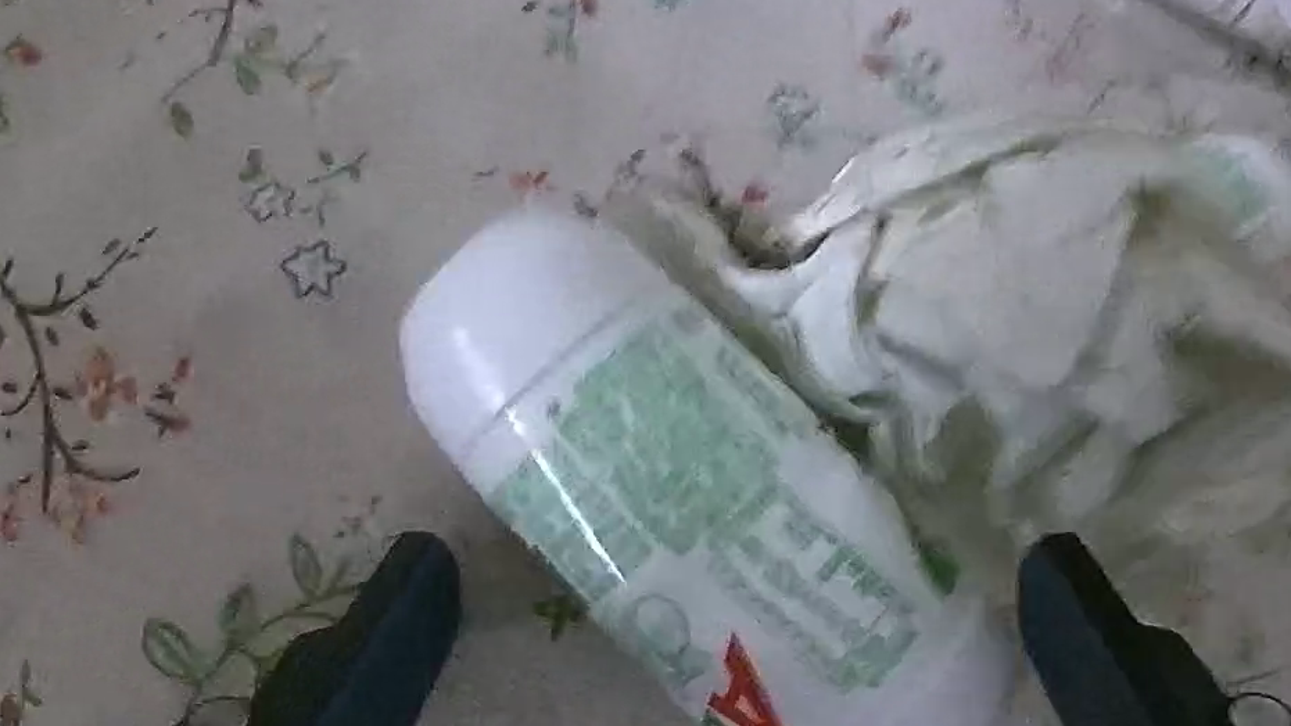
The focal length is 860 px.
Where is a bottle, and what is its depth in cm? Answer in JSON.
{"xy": [696, 536], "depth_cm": 9.0}
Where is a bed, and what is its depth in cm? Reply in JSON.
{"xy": [121, 162], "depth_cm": 10.7}
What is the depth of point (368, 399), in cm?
10.6
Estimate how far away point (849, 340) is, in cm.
10.3
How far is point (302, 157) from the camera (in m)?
0.12
